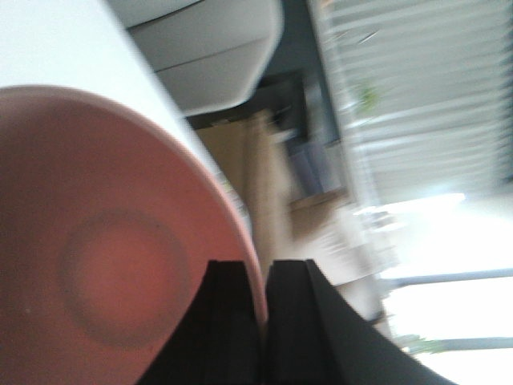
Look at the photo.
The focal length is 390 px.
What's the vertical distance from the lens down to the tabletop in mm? 299 mm.
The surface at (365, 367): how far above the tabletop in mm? 294 mm.
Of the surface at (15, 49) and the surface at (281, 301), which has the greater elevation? The surface at (281, 301).
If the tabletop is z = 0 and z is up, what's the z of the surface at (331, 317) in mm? 287 mm.
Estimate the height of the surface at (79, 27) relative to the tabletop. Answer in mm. 0 mm.
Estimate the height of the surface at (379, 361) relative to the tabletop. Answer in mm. 296 mm.
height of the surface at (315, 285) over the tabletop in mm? 283 mm.
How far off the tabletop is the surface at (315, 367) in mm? 285 mm.
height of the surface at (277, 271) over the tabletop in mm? 272 mm.
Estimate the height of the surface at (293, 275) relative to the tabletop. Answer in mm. 276 mm.
